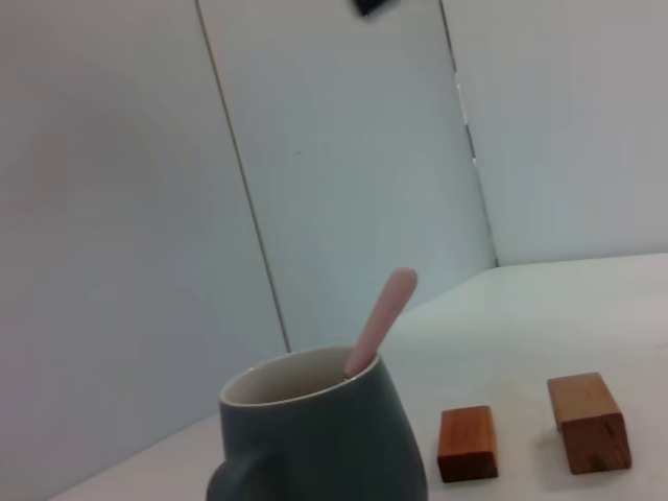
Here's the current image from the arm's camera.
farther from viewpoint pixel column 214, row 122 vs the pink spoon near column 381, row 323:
Pixel column 214, row 122
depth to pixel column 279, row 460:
25.8 cm
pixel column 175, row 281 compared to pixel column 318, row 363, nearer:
Pixel column 318, row 363
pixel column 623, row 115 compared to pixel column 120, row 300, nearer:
Pixel column 120, row 300
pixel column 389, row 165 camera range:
75.0 cm
